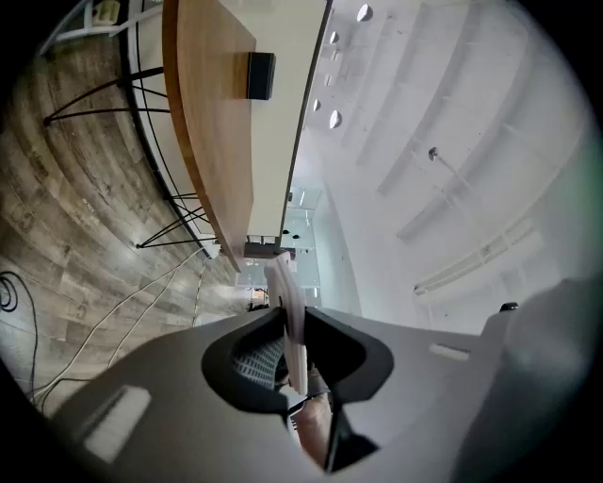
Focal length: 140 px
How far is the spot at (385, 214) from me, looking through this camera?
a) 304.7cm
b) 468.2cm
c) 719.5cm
a
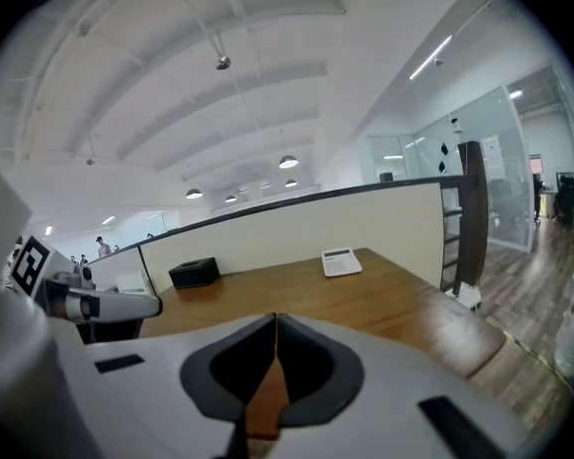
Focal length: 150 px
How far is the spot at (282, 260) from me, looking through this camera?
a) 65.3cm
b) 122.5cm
a
